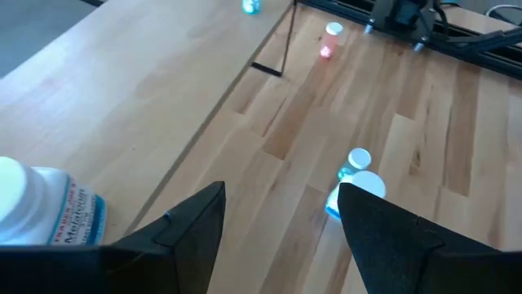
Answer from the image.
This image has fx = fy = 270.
<question>If a person looks straight into the lens, is the pink bottle seen at 334,28 on their left side relative to the white bottle seen at 51,209?</question>
<answer>Yes.</answer>
<question>Would the white bottle seen at 51,209 sit on the left once the photo is rotated through 180 degrees?</question>
<answer>No.</answer>
<question>Camera's-eye view: which sideways move, right or left, would risk hitting the pink bottle seen at 334,28?</question>
<answer>Right.</answer>
<question>When adding a border on one side to centre the smaller bottle seen at 357,162, which side gets the border, right or left?</question>
<answer>Right.</answer>
<question>For a person standing where the camera is and facing the same way, which hand, right or left, is farther from the smaller bottle seen at 357,162?</question>
<answer>Left.</answer>
<question>Using a camera frame where z increases straight out from the lens, is the z value of the white bottle seen at 51,209 larger than that of the smaller bottle seen at 357,162?</question>
<answer>No.</answer>
